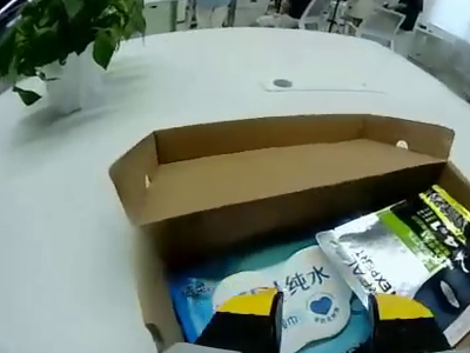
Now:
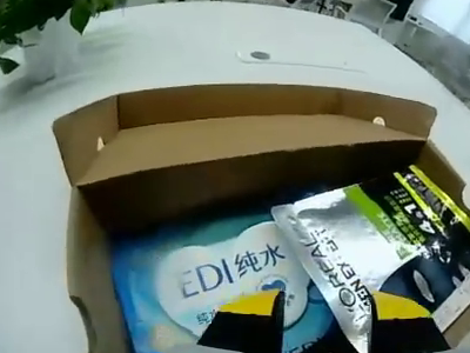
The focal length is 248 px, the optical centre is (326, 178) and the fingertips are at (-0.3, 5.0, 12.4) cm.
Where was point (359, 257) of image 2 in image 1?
[394, 272]
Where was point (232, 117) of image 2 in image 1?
[265, 148]
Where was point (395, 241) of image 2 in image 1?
[423, 256]
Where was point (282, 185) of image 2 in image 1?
[323, 213]
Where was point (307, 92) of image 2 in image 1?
[333, 121]
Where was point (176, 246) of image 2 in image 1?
[231, 272]
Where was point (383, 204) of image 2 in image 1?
[411, 223]
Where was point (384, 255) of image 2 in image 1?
[415, 269]
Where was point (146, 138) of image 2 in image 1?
[187, 173]
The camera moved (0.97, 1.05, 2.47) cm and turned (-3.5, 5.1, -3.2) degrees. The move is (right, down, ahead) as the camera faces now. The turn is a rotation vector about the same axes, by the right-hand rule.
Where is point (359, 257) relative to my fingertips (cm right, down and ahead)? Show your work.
Same point in image 1: (394, 272)
Lens distortion: small
With the camera's turn undone = (394, 272) rotated by (3.5, -5.1, 3.2) degrees = (365, 256)
Parallax in x = 365 - 359 = 6 px, too small to triangulate
Depth ~ 15.3 cm
Right of the camera = (x - centre x) * depth / focal length = (359 - 326) * 15.3 / 248 = 2.0 cm
Down from the camera = (y - centre y) * depth / focal length = (257 - 178) * 15.3 / 248 = 4.9 cm
From the fingertips = (right, down, depth) - fingertips = (2.0, 4.9, 15.3) - (-0.3, 5.0, 12.4) = (2.3, -0.1, 2.9) cm
Between the fingers? no
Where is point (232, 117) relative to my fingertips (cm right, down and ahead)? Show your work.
Same point in image 1: (265, 148)
Lens distortion: too large to triangulate
Depth ~ 26.6 cm
Right of the camera ~ -11.0 cm
Down from the camera ~ -7.2 cm
From the fingertips = (right, down, depth) - fingertips = (-11.0, -7.2, 26.6) - (-0.3, 5.0, 12.4) = (-10.7, -12.2, 14.2) cm
Between the fingers? no
